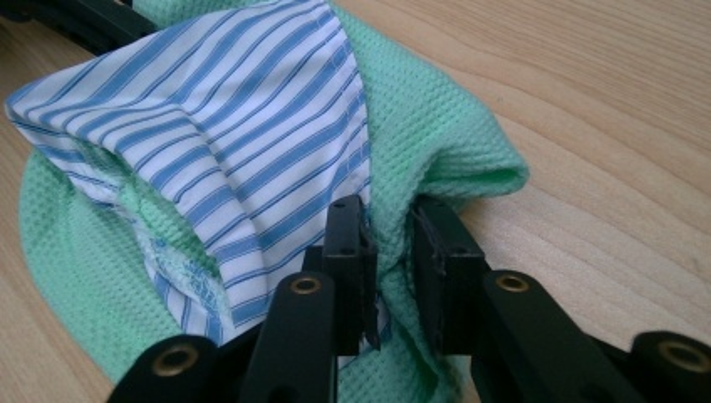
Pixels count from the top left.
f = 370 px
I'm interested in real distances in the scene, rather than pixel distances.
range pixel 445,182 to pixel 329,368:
5.7cm
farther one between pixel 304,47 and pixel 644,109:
pixel 644,109
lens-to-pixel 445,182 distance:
9.2cm
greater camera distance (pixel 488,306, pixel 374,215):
pixel 374,215
